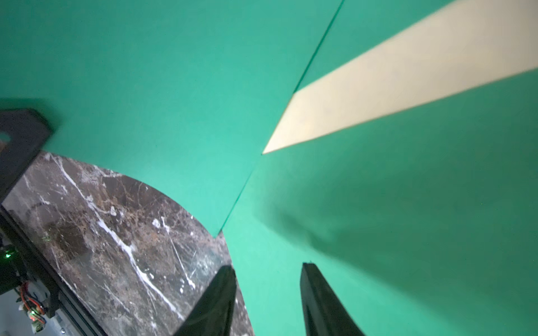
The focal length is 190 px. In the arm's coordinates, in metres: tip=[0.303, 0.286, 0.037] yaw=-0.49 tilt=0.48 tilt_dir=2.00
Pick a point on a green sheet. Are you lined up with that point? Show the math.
Green sheet: pixel (159, 85)
Where the gripper would land: (283, 246)
Error right in the picture ≈ -0.085 m
Error up in the picture ≈ 0.093 m
Picture right, in the arm's axes = (cos(yaw), sin(yaw)) = (cos(-0.49), sin(-0.49)) = (0.882, -0.471)
Picture up, in the arm's axes = (-sin(yaw), cos(yaw)) = (0.471, 0.882)
Move = error right × picture right + error up × picture up = -0.085 × (0.882, -0.471) + 0.093 × (0.471, 0.882) = (-0.031, 0.122) m
Goal = tip + move = (0.303, 0.286) + (-0.031, 0.122) = (0.272, 0.408) m
Distance to move = √((-0.031)² + 0.122²) = 0.126 m
Lined up (within 0.02 m)? 0.126 ≥ 0.02, so no
